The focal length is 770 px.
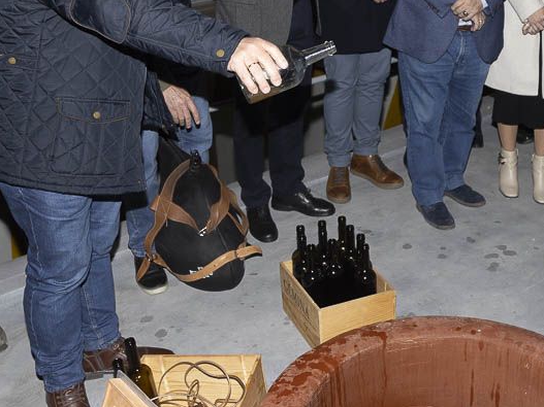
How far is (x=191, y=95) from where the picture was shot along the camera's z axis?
315 cm

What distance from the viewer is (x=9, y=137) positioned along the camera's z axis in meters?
2.12

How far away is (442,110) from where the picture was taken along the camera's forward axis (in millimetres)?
3480

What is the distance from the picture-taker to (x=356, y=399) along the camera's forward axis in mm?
2205

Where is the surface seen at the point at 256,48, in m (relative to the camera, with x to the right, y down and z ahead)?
(-0.03, -0.34, 1.69)

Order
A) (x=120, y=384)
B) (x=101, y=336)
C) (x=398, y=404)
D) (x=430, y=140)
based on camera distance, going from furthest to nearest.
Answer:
1. (x=430, y=140)
2. (x=101, y=336)
3. (x=398, y=404)
4. (x=120, y=384)

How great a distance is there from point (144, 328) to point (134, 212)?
474 mm

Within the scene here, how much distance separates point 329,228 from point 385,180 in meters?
0.48

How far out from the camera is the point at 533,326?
283 centimetres

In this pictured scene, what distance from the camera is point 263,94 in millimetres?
1731

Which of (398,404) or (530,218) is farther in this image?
(530,218)

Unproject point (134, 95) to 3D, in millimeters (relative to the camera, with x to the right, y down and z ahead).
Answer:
(-375, -302, 2163)

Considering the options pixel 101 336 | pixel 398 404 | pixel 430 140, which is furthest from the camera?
pixel 430 140

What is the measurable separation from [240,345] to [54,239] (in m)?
0.86

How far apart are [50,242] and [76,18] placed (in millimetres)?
758

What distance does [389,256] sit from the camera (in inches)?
131

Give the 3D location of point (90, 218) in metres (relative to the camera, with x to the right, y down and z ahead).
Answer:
(-0.56, 0.04, 2.49)

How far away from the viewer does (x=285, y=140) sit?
11.7ft

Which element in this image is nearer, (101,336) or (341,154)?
(101,336)

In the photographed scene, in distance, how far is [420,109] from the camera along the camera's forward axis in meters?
3.43

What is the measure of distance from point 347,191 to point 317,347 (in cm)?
172

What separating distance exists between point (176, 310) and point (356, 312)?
2.55 feet

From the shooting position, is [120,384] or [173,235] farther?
[173,235]
